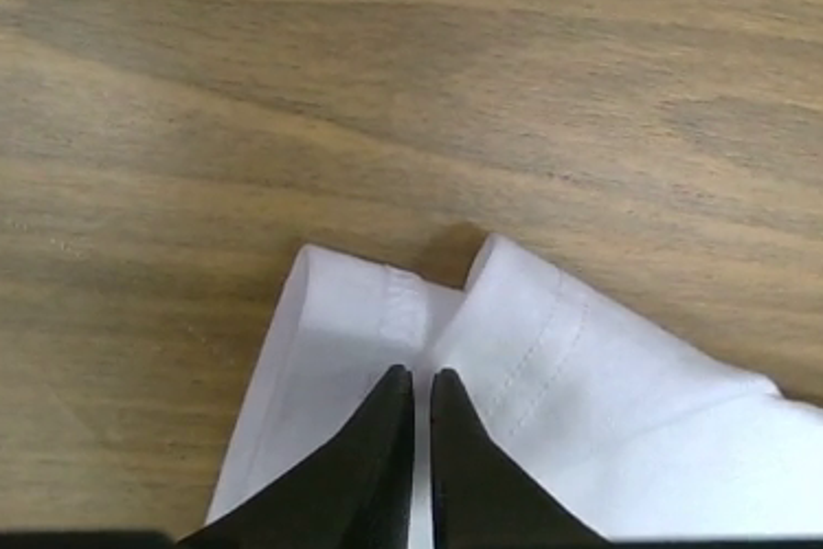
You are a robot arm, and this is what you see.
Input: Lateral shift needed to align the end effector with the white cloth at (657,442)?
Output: My estimate is 0.048 meters right.
